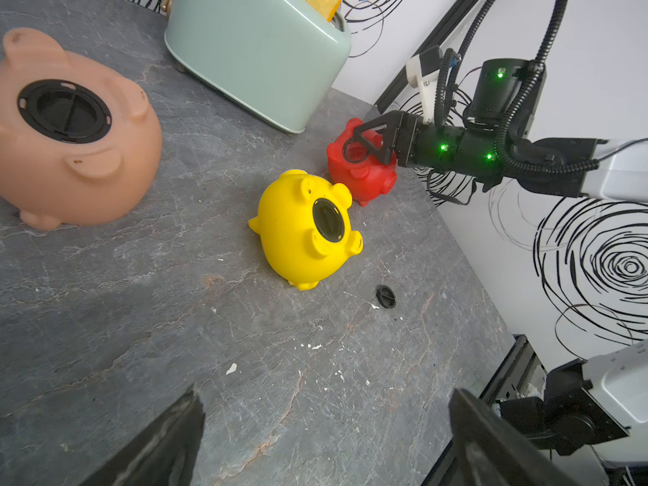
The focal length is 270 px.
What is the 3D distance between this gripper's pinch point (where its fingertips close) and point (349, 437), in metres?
0.23

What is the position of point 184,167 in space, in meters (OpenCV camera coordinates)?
(-0.164, -0.083, 0.322)

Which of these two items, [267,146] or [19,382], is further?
[267,146]

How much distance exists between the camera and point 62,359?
0.613 ft

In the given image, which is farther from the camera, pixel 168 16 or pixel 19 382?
pixel 168 16

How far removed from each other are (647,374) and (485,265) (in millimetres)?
420

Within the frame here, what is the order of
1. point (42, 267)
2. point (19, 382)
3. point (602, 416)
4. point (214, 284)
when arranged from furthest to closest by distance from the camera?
point (602, 416)
point (214, 284)
point (42, 267)
point (19, 382)

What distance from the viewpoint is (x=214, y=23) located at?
342 mm

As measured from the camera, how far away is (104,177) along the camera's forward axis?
0.17m

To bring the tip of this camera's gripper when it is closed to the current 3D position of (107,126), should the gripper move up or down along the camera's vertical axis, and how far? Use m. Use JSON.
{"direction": "up", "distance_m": 0.126}

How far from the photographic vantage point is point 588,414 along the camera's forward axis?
337 mm

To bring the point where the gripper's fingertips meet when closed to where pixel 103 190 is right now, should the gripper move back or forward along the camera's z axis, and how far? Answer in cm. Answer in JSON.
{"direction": "forward", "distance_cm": 9.0}

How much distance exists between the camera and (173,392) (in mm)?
214

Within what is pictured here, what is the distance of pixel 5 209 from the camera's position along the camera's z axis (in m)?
0.21

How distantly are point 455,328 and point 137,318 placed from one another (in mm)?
491

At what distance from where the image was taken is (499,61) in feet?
1.02

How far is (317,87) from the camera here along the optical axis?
40.9 cm

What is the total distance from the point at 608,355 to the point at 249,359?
448 mm

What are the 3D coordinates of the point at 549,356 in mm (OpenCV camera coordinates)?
(524, 246, 627)

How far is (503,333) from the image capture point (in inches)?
23.88

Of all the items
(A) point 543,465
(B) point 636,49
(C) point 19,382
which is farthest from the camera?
(B) point 636,49

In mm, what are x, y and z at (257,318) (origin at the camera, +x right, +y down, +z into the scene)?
(-69, 74, 283)

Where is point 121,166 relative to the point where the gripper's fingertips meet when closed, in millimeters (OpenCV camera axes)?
(-138, -100, 91)

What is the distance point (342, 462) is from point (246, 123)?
1.425ft

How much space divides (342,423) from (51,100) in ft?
1.12

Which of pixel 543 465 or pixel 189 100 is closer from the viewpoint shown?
pixel 543 465

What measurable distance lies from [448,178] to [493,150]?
45.3cm
